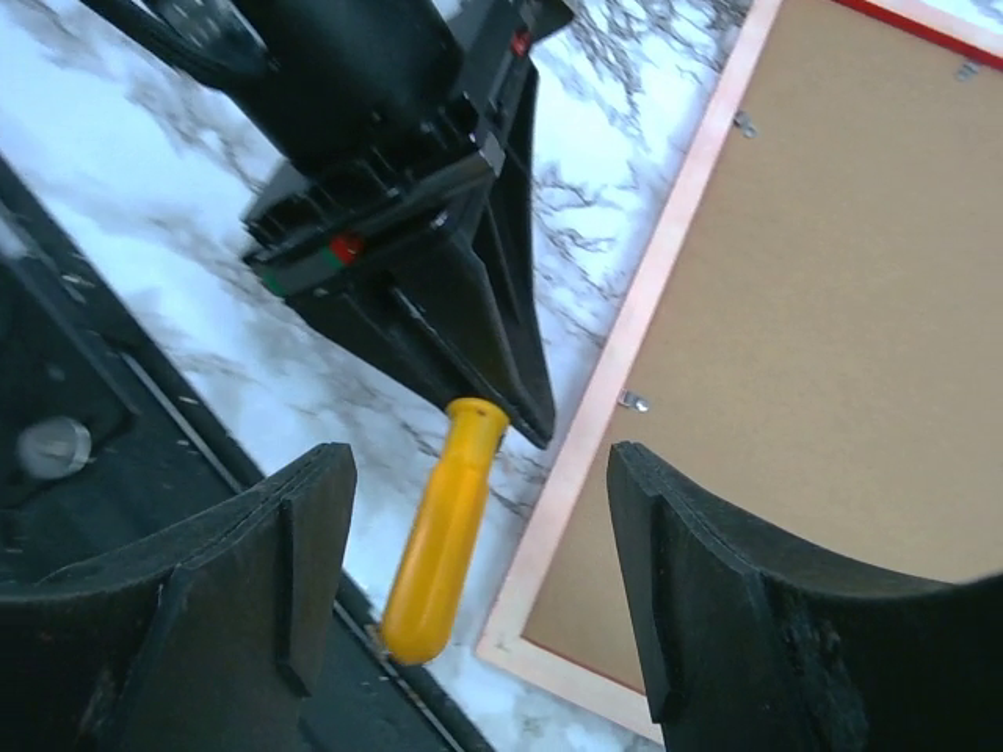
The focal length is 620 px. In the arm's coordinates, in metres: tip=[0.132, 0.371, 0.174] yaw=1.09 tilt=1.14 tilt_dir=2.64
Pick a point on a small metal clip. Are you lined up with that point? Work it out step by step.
Small metal clip: pixel (629, 398)
Spot straight below the gripper: (479, 470)
Gap right in the image ≈ 0.076 m
Gap up in the image ≈ 0.052 m
Image right, in the arm's axes = (cos(yaw), sin(yaw)) = (cos(1.09), sin(1.09)) = (0.462, 0.887)
Image up, in the arm's axes = (-sin(yaw), cos(yaw)) = (-0.887, 0.462)
Move = gap right × image right + gap up × image up = 0.076 × (0.462, 0.887) + 0.052 × (-0.887, 0.462) = (-0.011, 0.091) m
Goal = tip + move = (0.132, 0.371) + (-0.011, 0.091) = (0.121, 0.462) m
Distance to move = √((-0.011)² + 0.091²) = 0.092 m
Lined up (within 0.02 m)? 0.092 ≥ 0.02, so no
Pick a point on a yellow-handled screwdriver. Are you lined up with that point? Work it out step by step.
Yellow-handled screwdriver: pixel (423, 603)
Spot straight below the gripper: (479, 470)
Gap right in the image ≈ -0.013 m
Gap up in the image ≈ -0.033 m
Image right, in the arm's axes = (cos(yaw), sin(yaw)) = (cos(1.09), sin(1.09)) = (0.462, 0.887)
Image up, in the arm's axes = (-sin(yaw), cos(yaw)) = (-0.887, 0.462)
Move = gap right × image right + gap up × image up = -0.013 × (0.462, 0.887) + (-0.033) × (-0.887, 0.462) = (0.023, -0.027) m
Goal = tip + move = (0.132, 0.371) + (0.023, -0.027) = (0.155, 0.344) m
Distance to move = √(0.023² + (-0.027)²) = 0.035 m
Lined up (within 0.02 m)? 0.035 ≥ 0.02, so no
